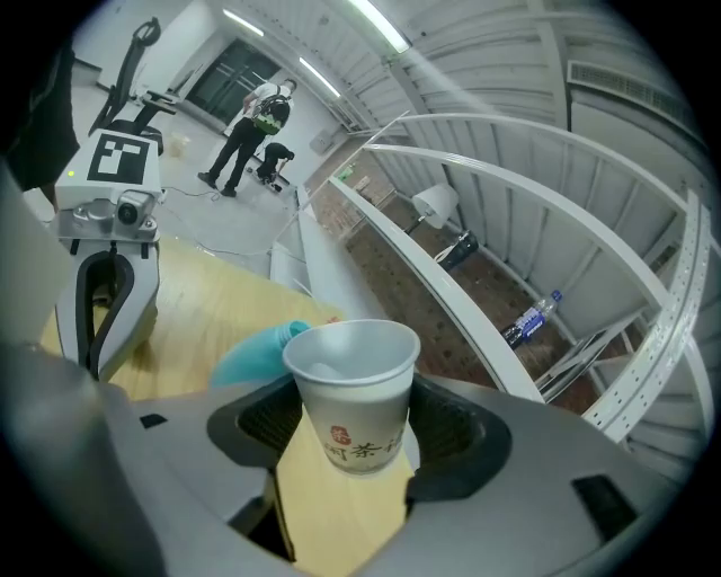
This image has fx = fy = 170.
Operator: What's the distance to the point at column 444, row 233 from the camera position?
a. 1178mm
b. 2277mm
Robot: a. 1178mm
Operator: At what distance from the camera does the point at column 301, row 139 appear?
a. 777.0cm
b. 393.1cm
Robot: b. 393.1cm
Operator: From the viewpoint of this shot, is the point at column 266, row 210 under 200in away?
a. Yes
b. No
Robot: a. Yes
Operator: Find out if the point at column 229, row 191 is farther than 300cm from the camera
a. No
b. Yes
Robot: a. No
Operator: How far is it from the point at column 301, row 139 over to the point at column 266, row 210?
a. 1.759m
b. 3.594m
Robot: b. 3.594m
